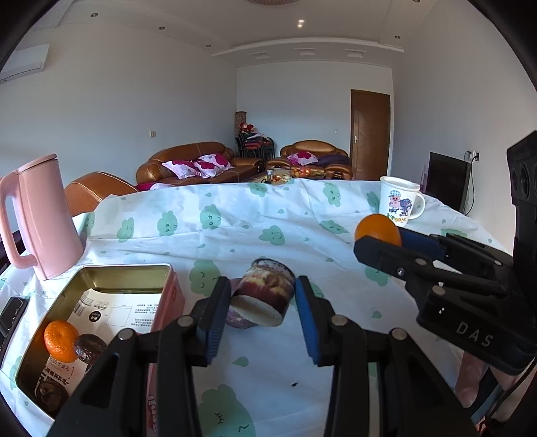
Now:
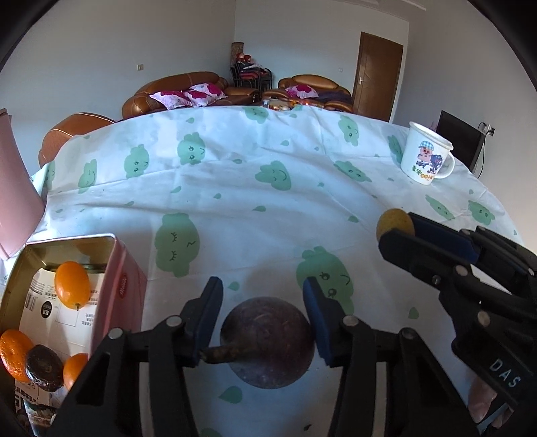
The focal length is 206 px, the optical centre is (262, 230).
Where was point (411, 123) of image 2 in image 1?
[382, 178]
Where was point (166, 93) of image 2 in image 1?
[178, 163]
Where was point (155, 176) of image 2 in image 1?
[184, 236]
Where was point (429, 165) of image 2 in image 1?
[399, 209]
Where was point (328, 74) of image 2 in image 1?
[325, 137]
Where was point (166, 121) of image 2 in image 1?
[189, 194]
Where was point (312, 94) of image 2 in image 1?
[312, 159]
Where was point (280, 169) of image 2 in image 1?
[277, 231]
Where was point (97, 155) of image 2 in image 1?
[134, 215]
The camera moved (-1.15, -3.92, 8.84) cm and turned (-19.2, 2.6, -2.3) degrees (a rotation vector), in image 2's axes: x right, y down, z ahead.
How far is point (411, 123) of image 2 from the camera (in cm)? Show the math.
In image 1: (382, 178)
Lens distortion: too large to triangulate
Estimated depth ≈ 26.2 cm
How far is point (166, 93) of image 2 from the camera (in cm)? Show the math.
In image 1: (178, 163)
Lens distortion: too large to triangulate
Estimated depth ≈ 178.8 cm
